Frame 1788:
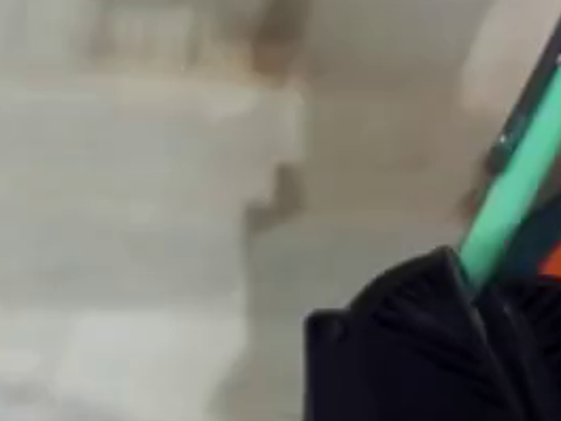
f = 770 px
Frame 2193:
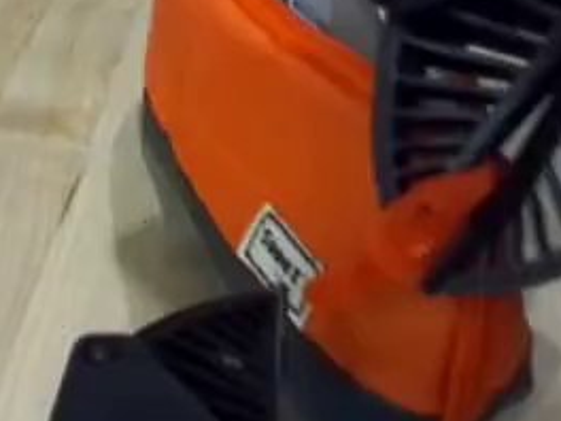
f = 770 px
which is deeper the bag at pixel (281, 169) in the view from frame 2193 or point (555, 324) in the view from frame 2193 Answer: point (555, 324) in the view from frame 2193
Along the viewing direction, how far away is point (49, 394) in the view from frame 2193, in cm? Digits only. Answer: 27
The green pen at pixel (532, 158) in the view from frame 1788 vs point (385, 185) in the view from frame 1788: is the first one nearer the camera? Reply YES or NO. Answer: YES
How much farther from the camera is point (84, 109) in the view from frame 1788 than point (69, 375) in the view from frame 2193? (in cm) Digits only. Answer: 13
